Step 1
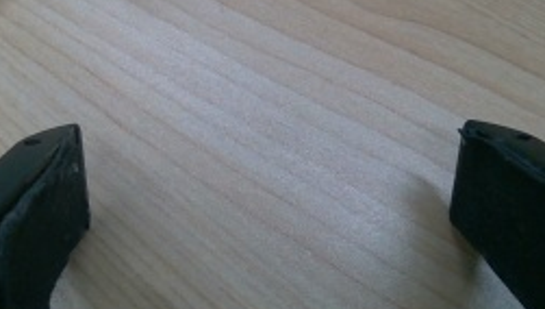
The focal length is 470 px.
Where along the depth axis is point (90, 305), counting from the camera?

0.094 metres

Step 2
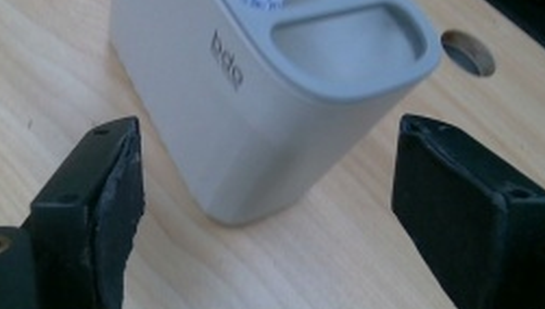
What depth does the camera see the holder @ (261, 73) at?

0.148 metres

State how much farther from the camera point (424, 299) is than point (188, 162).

0.035 metres

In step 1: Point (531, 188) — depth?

0.073 metres

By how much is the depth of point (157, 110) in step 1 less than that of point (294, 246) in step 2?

0.130 metres

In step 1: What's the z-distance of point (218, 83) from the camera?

0.116 metres

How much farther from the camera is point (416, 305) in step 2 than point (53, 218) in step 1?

0.180 metres

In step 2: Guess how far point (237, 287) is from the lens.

0.221 metres

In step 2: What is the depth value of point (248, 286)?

0.223 metres

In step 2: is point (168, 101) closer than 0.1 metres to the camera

no

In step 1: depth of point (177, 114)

0.112 metres

